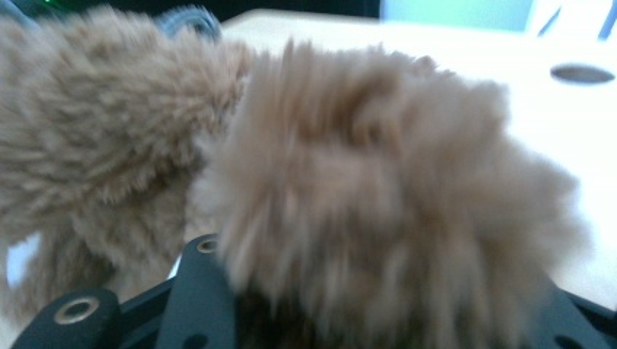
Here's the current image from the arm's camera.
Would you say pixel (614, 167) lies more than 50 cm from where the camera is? no
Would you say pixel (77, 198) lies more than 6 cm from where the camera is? yes
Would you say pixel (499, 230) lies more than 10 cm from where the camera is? no
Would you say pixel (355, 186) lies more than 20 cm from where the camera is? no
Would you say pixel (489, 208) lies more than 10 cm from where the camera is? no
